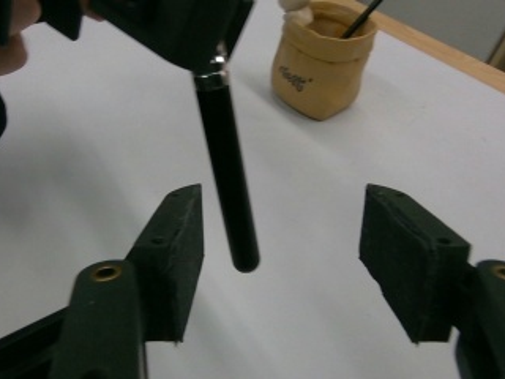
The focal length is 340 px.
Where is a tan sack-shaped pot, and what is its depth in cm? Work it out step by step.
Location: (319, 59)
Endpoints: (280, 43), (361, 68)
Span in the image = sqrt((361 - 280)^2 + (68 - 43)^2) = 85 px
Real span ≈ 7.2 cm
Distance = focal length * real span / span in the image = 340 * 7.2 / 85 = 28.8 cm
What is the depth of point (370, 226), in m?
0.099
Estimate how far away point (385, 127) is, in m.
0.315
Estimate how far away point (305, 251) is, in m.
0.222
